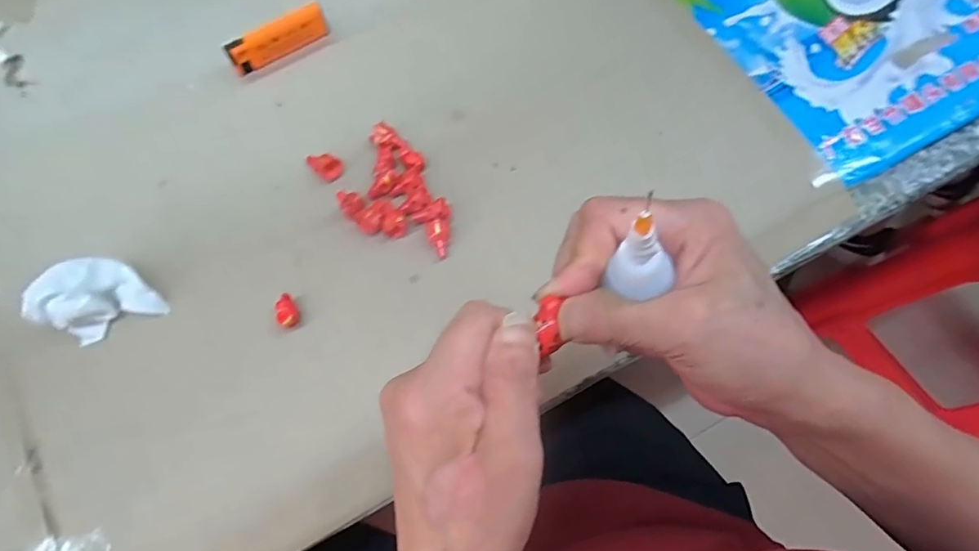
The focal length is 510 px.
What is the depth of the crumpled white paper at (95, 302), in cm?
32.1
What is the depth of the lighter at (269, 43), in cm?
39.8
